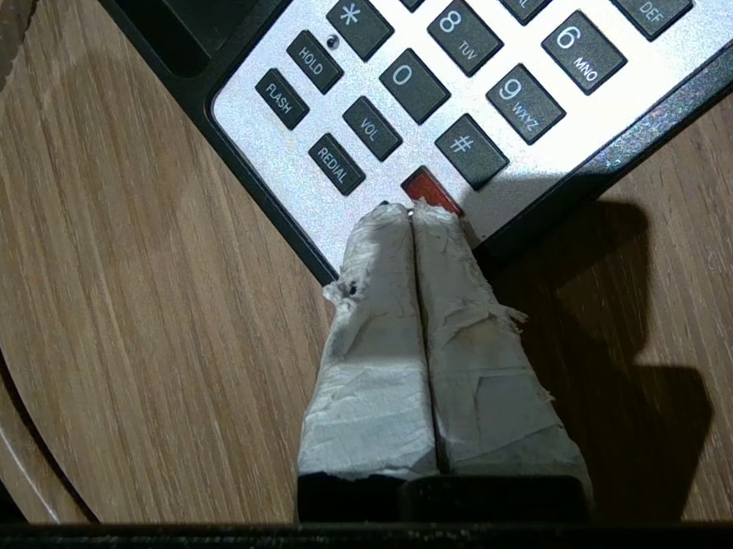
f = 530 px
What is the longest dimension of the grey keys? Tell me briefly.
That's around 1.5 centimeters.
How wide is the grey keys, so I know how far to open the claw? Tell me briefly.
1.0 centimeters or so.
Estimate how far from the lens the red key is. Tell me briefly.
It's 12.6 centimeters away.
